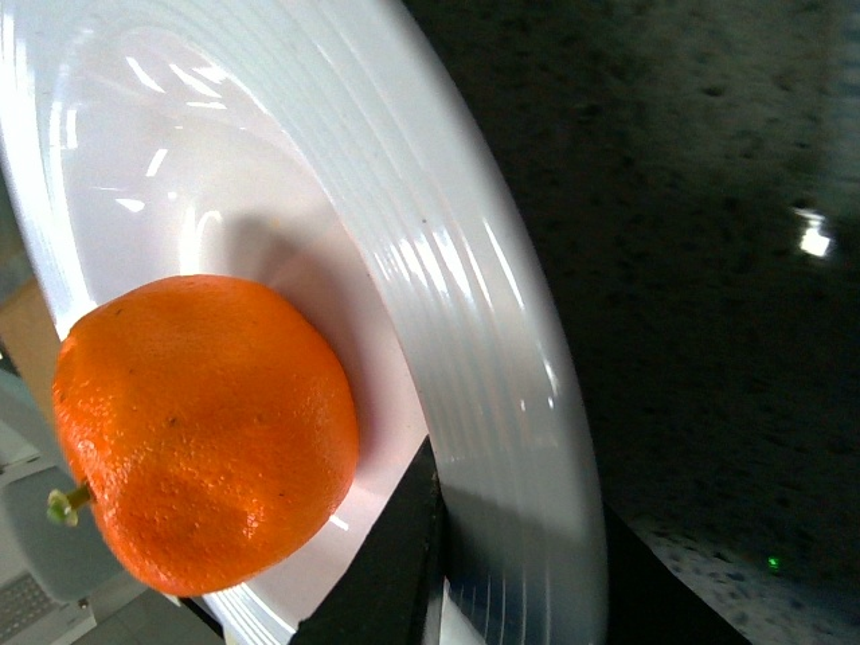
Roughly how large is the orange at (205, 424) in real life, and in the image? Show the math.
Actual span ≈ 7.2 cm
Opposite edges: (201, 595), (209, 275)
Span in the image = √((209 − 201)² + (595 − 275)²) = 320 px
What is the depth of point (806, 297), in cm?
7.1
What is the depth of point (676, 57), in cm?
6.9
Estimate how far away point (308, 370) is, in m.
0.122
